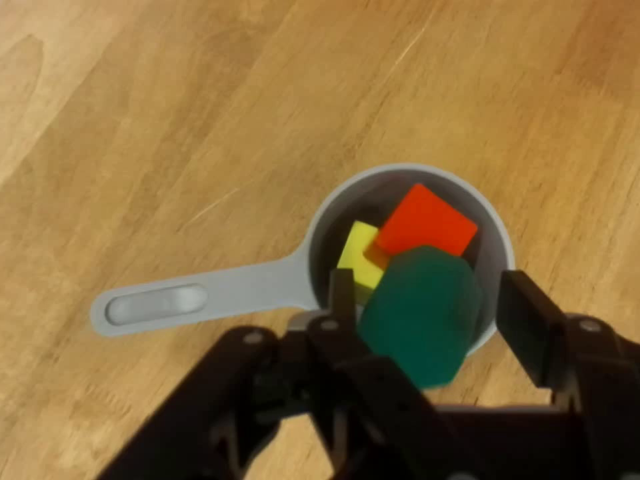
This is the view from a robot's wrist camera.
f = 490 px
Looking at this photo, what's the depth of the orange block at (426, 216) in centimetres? 19.2 centimeters.
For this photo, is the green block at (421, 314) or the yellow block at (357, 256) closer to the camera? The green block.
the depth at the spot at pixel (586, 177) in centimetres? 27.2 centimeters.
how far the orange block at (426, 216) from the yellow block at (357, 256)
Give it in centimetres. 3.3 centimeters.
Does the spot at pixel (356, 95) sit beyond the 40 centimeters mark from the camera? No.
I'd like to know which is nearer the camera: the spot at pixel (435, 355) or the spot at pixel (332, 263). The spot at pixel (435, 355).
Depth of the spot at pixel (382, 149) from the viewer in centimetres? 27.4 centimeters.
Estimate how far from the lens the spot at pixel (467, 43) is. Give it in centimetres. 29.1 centimeters.
